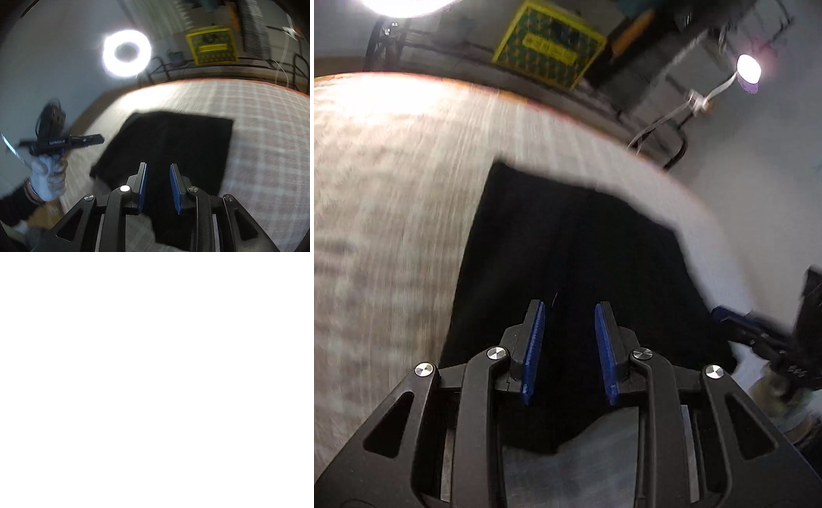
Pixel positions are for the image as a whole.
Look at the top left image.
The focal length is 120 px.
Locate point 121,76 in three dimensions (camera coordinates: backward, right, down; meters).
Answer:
(-0.629, -0.203, -0.338)

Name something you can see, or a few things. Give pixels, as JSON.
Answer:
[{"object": "checked cloth", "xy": [262, 135]}, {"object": "ring light", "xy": [127, 53]}]

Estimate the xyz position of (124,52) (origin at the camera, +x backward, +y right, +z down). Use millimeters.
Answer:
(-555, -181, -465)

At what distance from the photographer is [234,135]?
0.700ft

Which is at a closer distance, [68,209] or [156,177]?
[156,177]

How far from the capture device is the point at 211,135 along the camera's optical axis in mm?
225

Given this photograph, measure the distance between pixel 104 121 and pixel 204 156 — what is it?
0.532m

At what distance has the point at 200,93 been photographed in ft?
1.190

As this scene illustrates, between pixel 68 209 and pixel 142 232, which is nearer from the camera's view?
pixel 142 232

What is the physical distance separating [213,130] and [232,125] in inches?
1.98

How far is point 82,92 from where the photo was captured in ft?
6.934

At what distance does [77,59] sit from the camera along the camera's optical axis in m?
1.719

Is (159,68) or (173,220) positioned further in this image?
(159,68)

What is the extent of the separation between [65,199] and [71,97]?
2.425m

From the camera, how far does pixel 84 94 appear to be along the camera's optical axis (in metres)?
2.165

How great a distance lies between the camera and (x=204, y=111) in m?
0.300

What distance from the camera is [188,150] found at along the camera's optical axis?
22.2 cm

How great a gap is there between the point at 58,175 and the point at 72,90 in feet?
8.334
